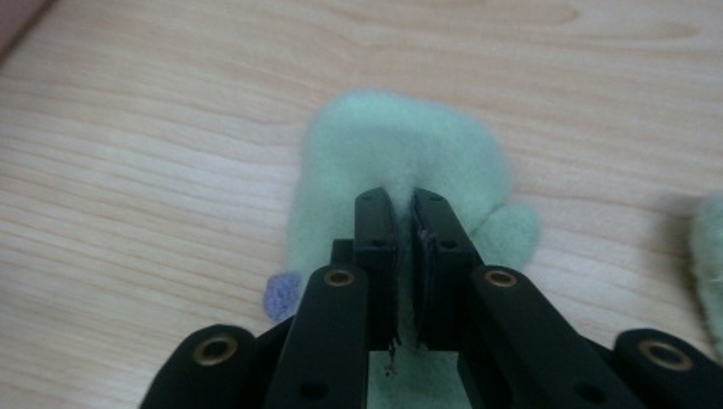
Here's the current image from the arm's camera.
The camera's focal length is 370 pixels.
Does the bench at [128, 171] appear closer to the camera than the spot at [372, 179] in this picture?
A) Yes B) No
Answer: B
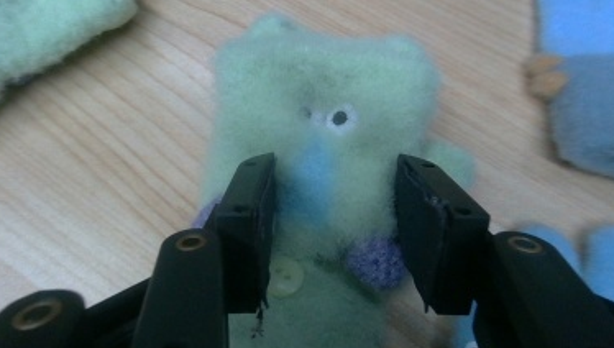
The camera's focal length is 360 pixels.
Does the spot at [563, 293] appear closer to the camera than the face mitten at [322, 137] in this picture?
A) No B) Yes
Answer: B
